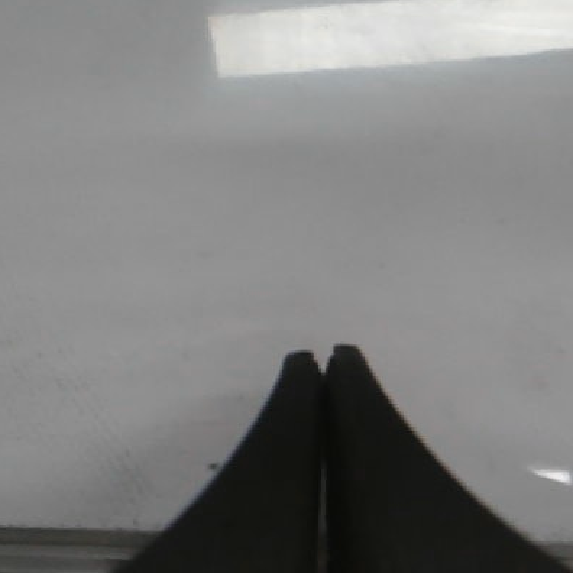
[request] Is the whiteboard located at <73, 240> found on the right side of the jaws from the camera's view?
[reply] no
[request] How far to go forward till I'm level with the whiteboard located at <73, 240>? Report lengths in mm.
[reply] around 45 mm
